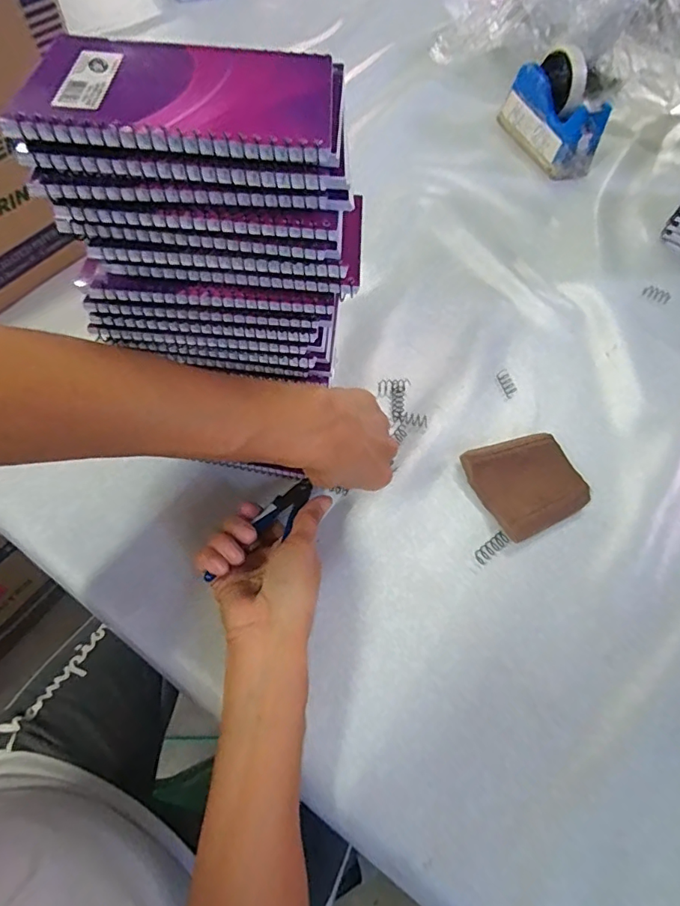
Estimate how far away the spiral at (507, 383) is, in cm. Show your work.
Endpoints: (500, 371), (513, 397)
True span ~ 3.0 cm
Span in pixels = sqrt((513 - 500)**2 + (397 - 371)**2) = 29 px
Focal length ~ 490 px
Distance from the camera = focal length * true span / span in pixels = 490 * 3.0 / 29 = 50.7 cm
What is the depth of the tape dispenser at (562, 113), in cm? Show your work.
Endpoints: (518, 70), (595, 154)
True span ~ 15.8 cm
Span in pixels = sqrt((595 - 518)**2 + (154 - 70)**2) = 114 px
Distance from the camera = focal length * true span / span in pixels = 490 * 15.8 / 114 = 67.9 cm
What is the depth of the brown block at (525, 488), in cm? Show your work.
Endpoints: (498, 443), (552, 526)
True span ~ 8.9 cm
Span in pixels = sqrt((552 - 498)**2 + (526 - 443)**2) = 99 px
Distance from the camera = focal length * true span / span in pixels = 490 * 8.9 / 99 = 44.1 cm
